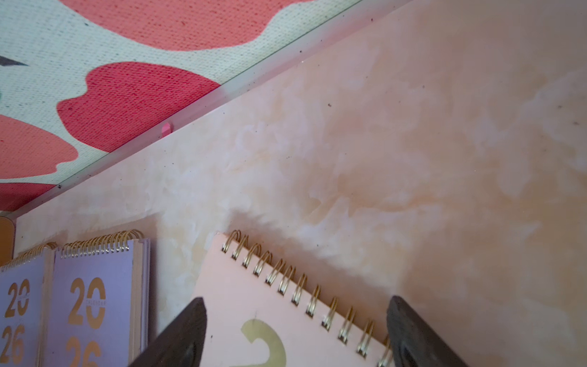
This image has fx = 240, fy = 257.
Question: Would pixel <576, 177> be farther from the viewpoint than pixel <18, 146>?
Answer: No.

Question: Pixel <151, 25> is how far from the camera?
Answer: Approximately 14.3 cm.

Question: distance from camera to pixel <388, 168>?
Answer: Approximately 11.7 cm.

